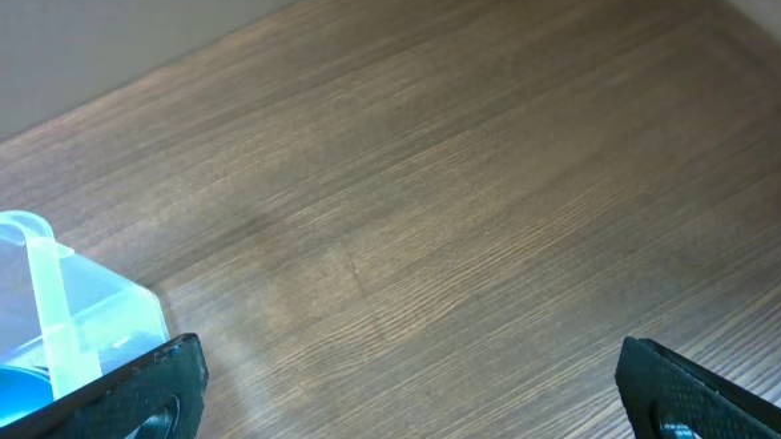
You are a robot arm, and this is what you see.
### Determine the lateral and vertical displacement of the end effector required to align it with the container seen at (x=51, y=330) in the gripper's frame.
0.198 metres to the left and 0.087 metres down

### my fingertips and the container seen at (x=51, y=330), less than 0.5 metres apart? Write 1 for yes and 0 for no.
1

